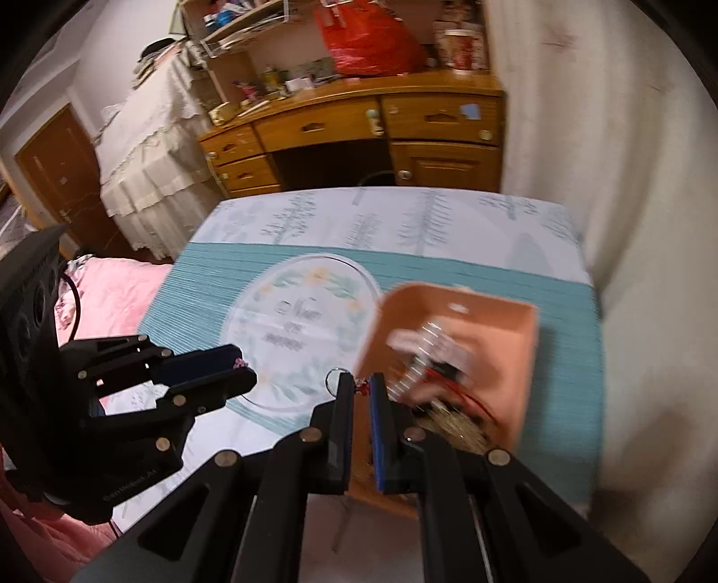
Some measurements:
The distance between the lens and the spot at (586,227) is 0.26 meters.
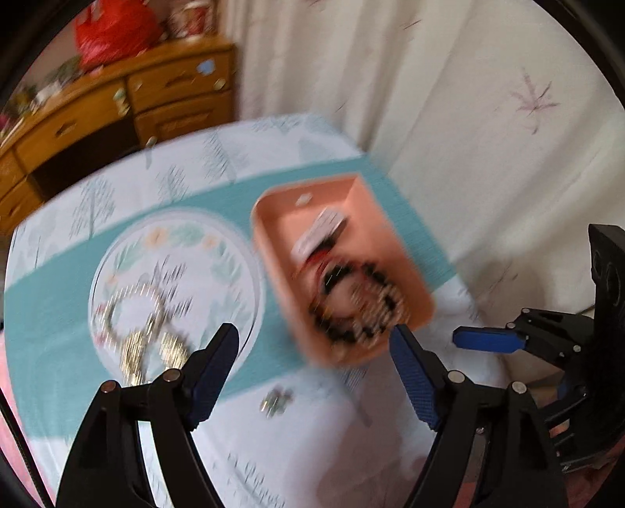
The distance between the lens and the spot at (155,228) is 0.23 meters.
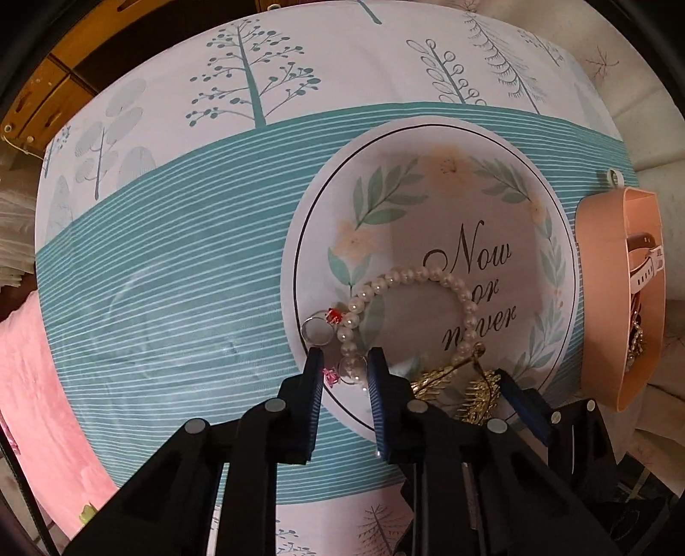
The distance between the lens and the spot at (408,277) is 0.13 meters.
